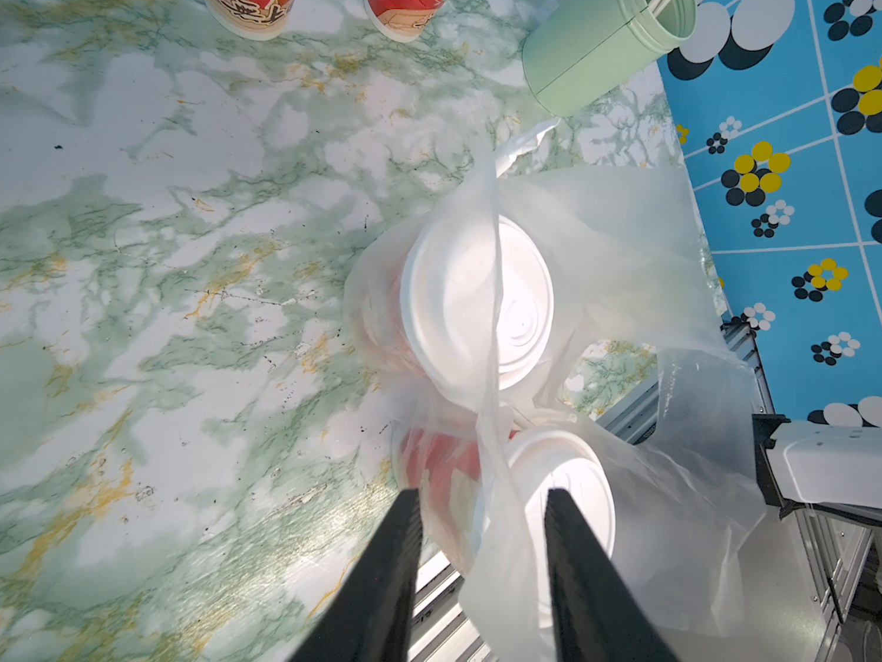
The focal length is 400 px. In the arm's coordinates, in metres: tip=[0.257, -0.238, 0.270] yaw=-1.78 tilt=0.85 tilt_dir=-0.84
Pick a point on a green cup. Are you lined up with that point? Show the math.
Green cup: at (600, 38)
Going straight down, the gripper lands at: (289, 413)
Error right in the image: about 0.239 m
Error up in the image: about 0.334 m
Image right, in the arm's axes = (cos(yaw), sin(yaw)) = (cos(-1.78), sin(-1.78)) = (-0.208, -0.978)
Image up, in the arm's axes = (-sin(yaw), cos(yaw)) = (0.978, -0.208)
Move = error right * image right + error up * image up = 0.239 * (-0.208, -0.978) + 0.334 * (0.978, -0.208) = (0.277, -0.303) m
Goal = tip + move = (0.257, -0.238) + (0.277, -0.303) = (0.534, -0.541) m
Distance to move = sqrt(0.277^2 + (-0.303)^2) = 0.411 m
Lined up (within 0.02 m)? 0.411 >= 0.02, so no
